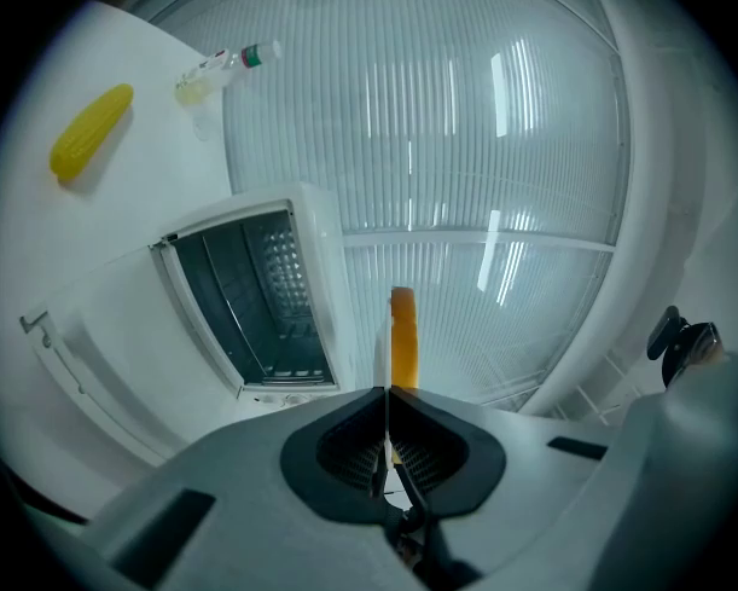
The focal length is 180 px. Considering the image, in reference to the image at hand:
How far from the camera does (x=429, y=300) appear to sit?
0.578m

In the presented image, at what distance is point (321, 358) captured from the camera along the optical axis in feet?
1.284

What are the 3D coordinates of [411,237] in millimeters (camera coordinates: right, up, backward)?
(112, 156, -468)

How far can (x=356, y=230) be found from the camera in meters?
0.457

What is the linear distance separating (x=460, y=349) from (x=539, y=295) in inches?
16.26

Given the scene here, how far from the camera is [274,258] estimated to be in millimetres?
446

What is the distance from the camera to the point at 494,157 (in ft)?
1.165

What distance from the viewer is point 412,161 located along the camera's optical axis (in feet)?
1.235

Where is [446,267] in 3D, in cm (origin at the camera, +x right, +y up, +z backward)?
(23.4, 8.5, -52.2)

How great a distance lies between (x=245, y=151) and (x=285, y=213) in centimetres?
38.0

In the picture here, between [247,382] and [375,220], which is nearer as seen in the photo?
[247,382]

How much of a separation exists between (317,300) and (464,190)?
0.461 meters

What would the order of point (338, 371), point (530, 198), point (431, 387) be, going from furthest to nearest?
point (431, 387) → point (530, 198) → point (338, 371)

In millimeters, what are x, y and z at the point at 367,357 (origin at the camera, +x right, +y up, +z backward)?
(-6, -245, -700)

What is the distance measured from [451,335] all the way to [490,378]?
51.9cm

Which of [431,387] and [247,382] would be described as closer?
[247,382]

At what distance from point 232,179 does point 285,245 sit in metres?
0.240

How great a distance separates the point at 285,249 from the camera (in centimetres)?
43.6

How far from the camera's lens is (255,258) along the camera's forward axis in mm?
432

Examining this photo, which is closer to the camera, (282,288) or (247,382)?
(247,382)

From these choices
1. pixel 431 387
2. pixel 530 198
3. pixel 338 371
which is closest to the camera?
pixel 338 371

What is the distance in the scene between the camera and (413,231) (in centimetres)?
46.0

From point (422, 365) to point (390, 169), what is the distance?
0.727 metres
